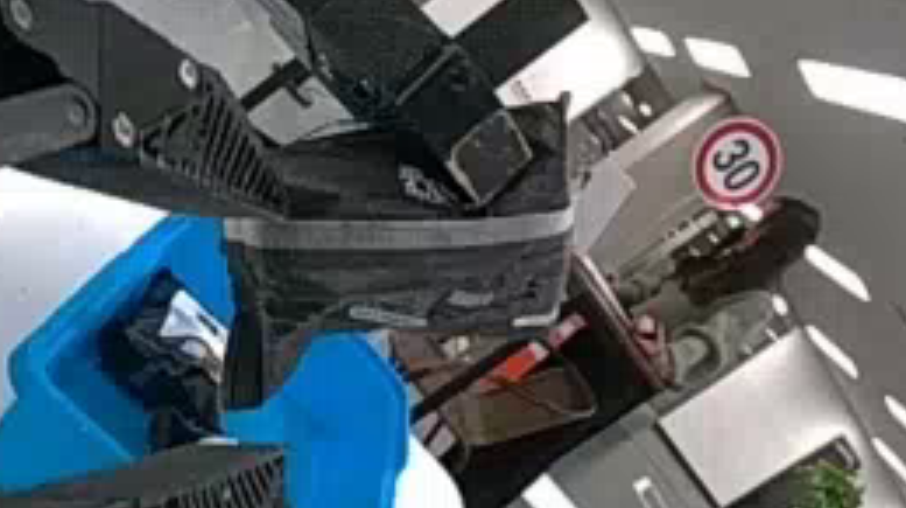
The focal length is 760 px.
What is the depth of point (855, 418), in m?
7.23
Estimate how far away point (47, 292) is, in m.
0.45
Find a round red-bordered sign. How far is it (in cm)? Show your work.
Pixel: (739, 152)
Edge pixels: (694, 164), (781, 164)
Size in the image = 781 − 694 = 87 px
True size ≈ 40.6 cm
Distance from the camera = focal length × true size ÷ size in the image = 760 × 40.6 ÷ 87 = 354.7 cm
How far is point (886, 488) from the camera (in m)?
7.10
